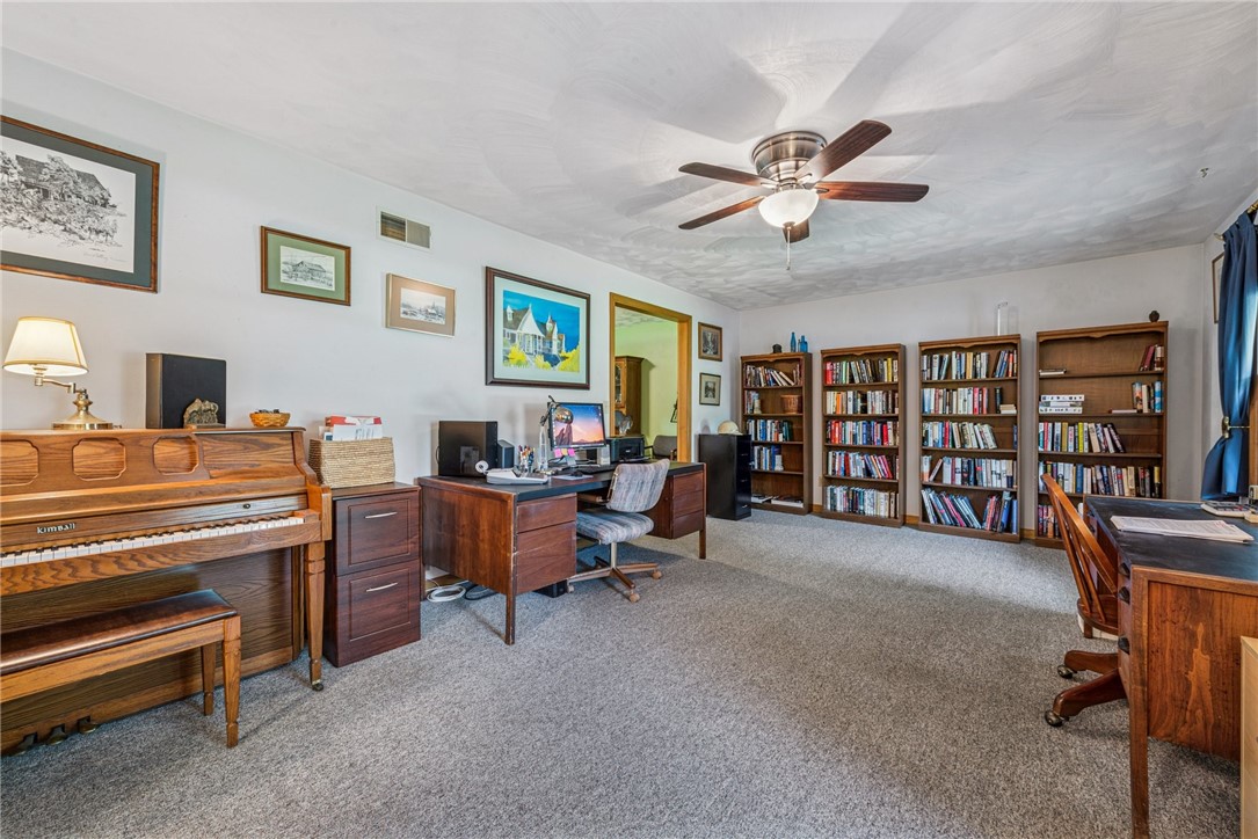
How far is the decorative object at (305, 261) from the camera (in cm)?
247.6
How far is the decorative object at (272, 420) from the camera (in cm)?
223.5
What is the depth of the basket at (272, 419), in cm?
223.5
